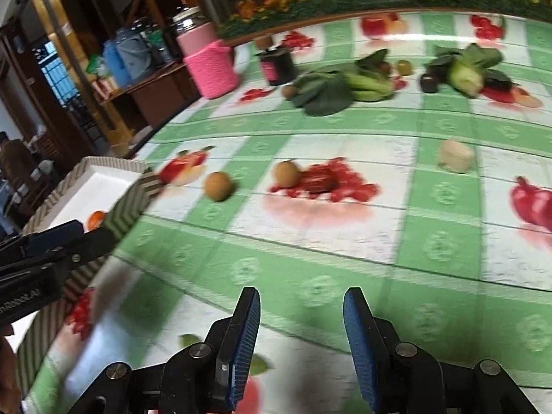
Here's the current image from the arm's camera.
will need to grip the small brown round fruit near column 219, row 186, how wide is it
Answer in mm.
It's about 27 mm across.
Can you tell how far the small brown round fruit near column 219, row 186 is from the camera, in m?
It's 0.251 m away.
